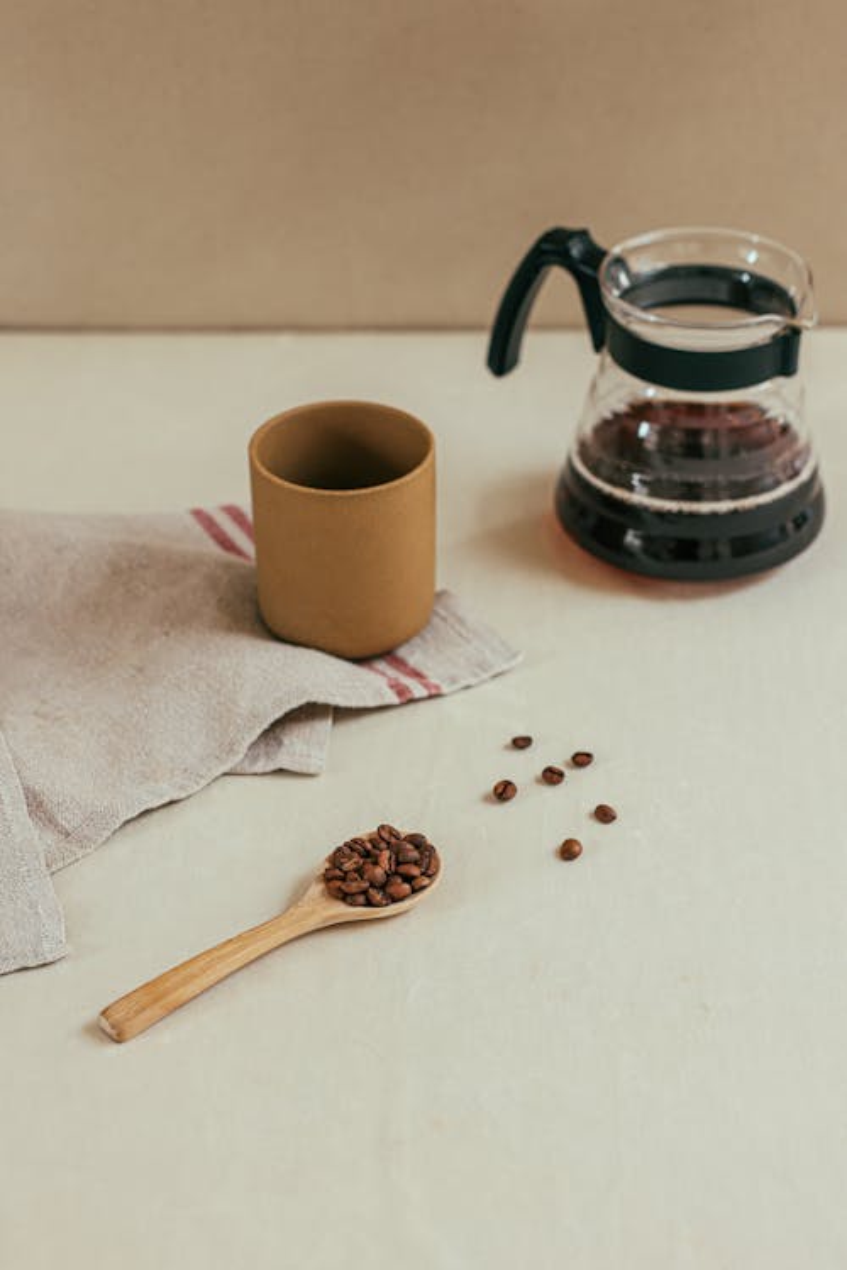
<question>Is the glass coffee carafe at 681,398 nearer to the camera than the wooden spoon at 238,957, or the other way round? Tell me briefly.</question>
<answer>The wooden spoon.</answer>
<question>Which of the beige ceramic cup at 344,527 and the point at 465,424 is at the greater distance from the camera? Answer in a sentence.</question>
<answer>The point at 465,424 sits farther back.</answer>
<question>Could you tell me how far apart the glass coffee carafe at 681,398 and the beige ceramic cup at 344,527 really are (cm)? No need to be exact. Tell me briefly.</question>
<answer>19 centimetres</answer>
